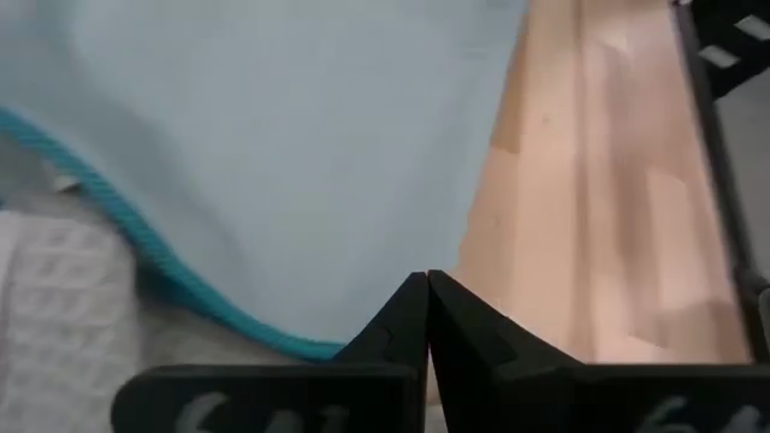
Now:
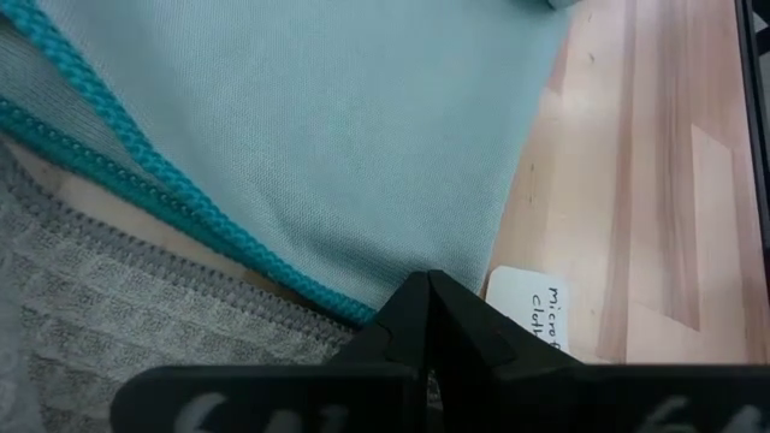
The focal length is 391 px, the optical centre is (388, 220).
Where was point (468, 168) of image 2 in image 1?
[440, 230]
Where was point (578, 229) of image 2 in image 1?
[541, 269]
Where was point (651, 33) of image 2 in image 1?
[599, 92]
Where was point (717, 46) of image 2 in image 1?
[665, 93]
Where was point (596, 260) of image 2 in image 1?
[560, 294]
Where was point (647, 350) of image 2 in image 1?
hidden
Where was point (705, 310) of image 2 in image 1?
[672, 330]
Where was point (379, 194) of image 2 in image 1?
[368, 259]
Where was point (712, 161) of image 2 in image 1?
[669, 196]
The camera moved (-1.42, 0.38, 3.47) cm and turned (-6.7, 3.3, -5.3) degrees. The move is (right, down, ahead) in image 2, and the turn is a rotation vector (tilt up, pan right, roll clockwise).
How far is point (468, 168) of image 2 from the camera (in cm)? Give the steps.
Match in image 1: (440, 230)
Lens distortion: small
Corrected for the turn = (440, 230) rotated by (6.7, -3.3, 5.3) degrees = (418, 188)
Disparity in x = 418 - 468 = -50 px
Pixels from centre = 418 - 388 = 30 px
Depth = (focal length · move right - pixels from centre · move ahead) / disparity = (391 · (-1.42) - 30 · 3.47) / (-50) = (-555.22 - 104.1) / (-50) = -659.32 / (-50) = 13.2 cm
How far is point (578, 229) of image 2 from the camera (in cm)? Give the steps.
Match in image 1: (541, 269)
Lens distortion: small
Corrected for the turn = (541, 269) rotated by (6.7, -3.3, 5.3) degrees = (511, 235)
Disparity in x = 511 - 578 = -67 px
Pixels from centre = 511 - 388 = 123 px
Depth = (focal length · move right - pixels from centre · move ahead) / disparity = (391 · (-1.42) - 123 · 3.47) / (-67) = (-555.22 - 426.81) / (-67) = -982.03 / (-67) = 14.7 cm
